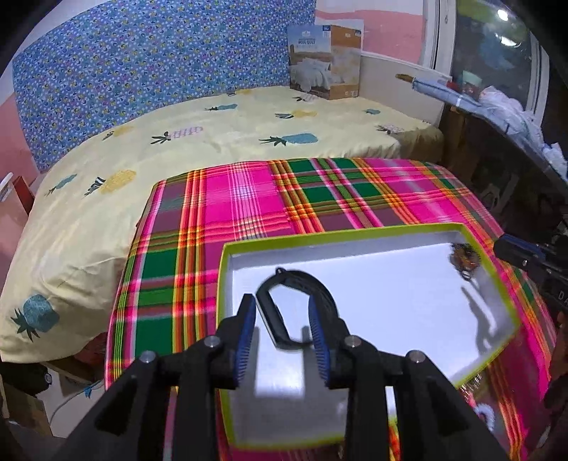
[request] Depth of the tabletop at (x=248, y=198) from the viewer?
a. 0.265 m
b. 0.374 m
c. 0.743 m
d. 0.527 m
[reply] a. 0.265 m
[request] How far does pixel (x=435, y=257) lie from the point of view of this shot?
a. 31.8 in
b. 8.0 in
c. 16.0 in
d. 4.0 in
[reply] b. 8.0 in
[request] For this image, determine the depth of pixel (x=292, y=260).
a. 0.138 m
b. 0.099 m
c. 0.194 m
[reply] c. 0.194 m
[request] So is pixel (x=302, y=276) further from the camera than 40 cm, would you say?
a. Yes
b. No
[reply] b. No
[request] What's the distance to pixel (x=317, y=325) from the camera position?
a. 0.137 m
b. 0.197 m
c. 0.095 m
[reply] c. 0.095 m
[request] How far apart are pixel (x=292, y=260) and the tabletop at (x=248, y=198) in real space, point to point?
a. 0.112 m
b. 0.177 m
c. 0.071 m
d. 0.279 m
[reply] a. 0.112 m
